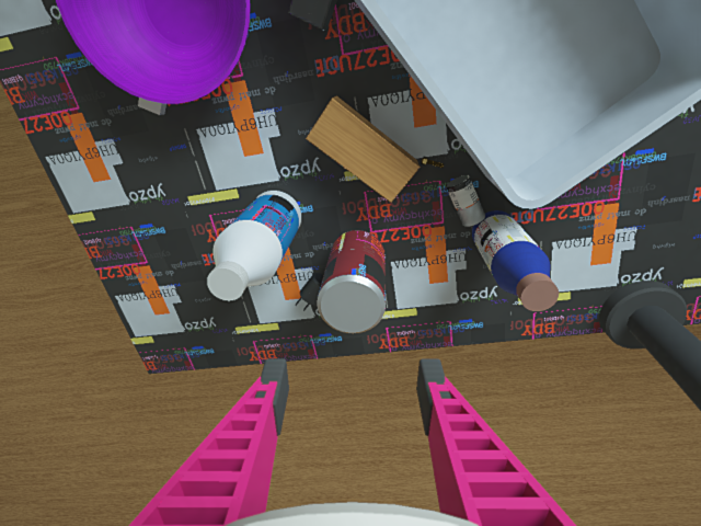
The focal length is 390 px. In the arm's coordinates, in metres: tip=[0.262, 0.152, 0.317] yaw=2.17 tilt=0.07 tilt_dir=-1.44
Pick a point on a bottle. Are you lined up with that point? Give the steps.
Bottle: pixel (253, 244)
Spot straight below the gripper: (372, 169)
Offset right in the image ≈ -0.100 m
Offset up in the image ≈ -0.045 m
Image right, in the arm's axes = (cos(yaw), sin(yaw)) = (cos(2.17), sin(2.17)) = (-0.564, 0.826)
Image up, in the arm's axes = (-sin(yaw), cos(yaw)) = (-0.826, -0.564)
Move = offset right × image right + offset up × image up = -0.100 × (-0.564, 0.826) + (-0.045) × (-0.826, -0.564) = (0.094, -0.057) m
New position = tip + move = (0.262, 0.152) + (0.094, -0.057) = (0.356, 0.095) m
Length of the move = √(0.094² + (-0.057)²) = 0.110 m
Lined up (within 0.02 m)? 0.110 ≥ 0.02, so no
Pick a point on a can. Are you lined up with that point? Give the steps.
Can: pixel (354, 284)
Spot straight below the gripper: (372, 169)
Offset right in the image ≈ -0.012 m
Offset up in the image ≈ -0.087 m
Image right, in the arm's axes = (cos(yaw), sin(yaw)) = (cos(2.17), sin(2.17)) = (-0.564, 0.826)
Image up, in the arm's axes = (-sin(yaw), cos(yaw)) = (-0.826, -0.564)
Move = offset right × image right + offset up × image up = -0.012 × (-0.564, 0.826) + (-0.087) × (-0.826, -0.564) = (0.079, 0.039) m
New position = tip + move = (0.262, 0.152) + (0.079, 0.039) = (0.341, 0.191) m
Length of the move = √(0.079² + 0.039²) = 0.088 m
Lined up (within 0.02 m)? 0.088 ≥ 0.02, so no
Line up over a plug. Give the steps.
Plug: pixel (311, 289)
Spot straight below the gripper: (372, 169)
Offset right in the image ≈ -0.071 m
Offset up in the image ≈ -0.150 m
Image right, in the arm's axes = (cos(yaw), sin(yaw)) = (cos(2.17), sin(2.17)) = (-0.564, 0.826)
Image up, in the arm's axes = (-sin(yaw), cos(yaw)) = (-0.826, -0.564)
Move = offset right × image right + offset up × image up = -0.071 × (-0.564, 0.826) + (-0.150) × (-0.826, -0.564) = (0.164, 0.026) m
New position = tip + move = (0.262, 0.152) + (0.164, 0.026) = (0.426, 0.178) m
Length of the move = √(0.164² + 0.026²) = 0.166 m
Already lined up (within 0.02 m)? 0.166 ≥ 0.02, so no
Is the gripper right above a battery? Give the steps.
Battery: pixel (466, 201)
Spot straight below the gripper: (372, 169)
Offset right in the image ≈ 0.101 m
Offset up in the image ≈ -0.035 m
Image right, in the arm's axes = (cos(yaw), sin(yaw)) = (cos(2.17), sin(2.17)) = (-0.564, 0.826)
Image up, in the arm's axes = (-sin(yaw), cos(yaw)) = (-0.826, -0.564)
Move = offset right × image right + offset up × image up = 0.101 × (-0.564, 0.826) + (-0.035) × (-0.826, -0.564) = (-0.028, 0.103) m
New position = tip + move = (0.262, 0.152) + (-0.028, 0.103) = (0.234, 0.255) m
Length of the move = √((-0.028)² + 0.103²) = 0.107 m
Lined up (within 0.02 m)? 0.107 ≥ 0.02, so no
